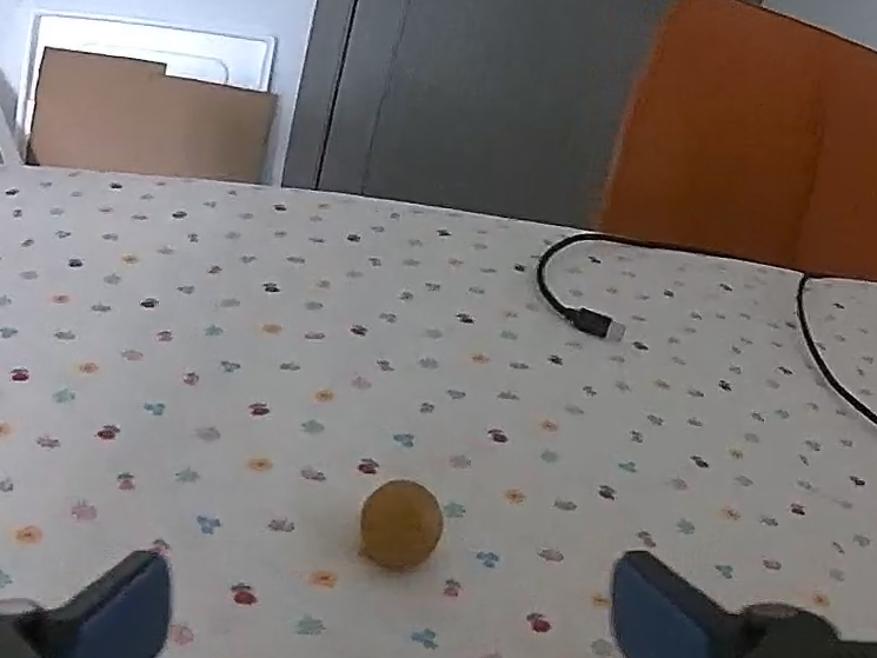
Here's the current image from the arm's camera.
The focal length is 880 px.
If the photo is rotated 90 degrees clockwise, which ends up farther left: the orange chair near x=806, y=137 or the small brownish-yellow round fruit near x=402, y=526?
the small brownish-yellow round fruit
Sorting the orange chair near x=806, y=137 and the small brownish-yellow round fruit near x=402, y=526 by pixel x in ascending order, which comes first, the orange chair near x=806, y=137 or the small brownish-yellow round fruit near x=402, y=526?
the small brownish-yellow round fruit
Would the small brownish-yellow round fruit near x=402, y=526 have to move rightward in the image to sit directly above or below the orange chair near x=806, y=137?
yes
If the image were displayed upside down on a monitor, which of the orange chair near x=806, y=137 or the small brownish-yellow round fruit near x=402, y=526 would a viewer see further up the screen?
the small brownish-yellow round fruit
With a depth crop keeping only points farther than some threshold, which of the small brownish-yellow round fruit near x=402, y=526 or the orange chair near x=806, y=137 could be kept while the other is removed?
the orange chair
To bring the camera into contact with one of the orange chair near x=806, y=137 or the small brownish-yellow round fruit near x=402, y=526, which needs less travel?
the small brownish-yellow round fruit
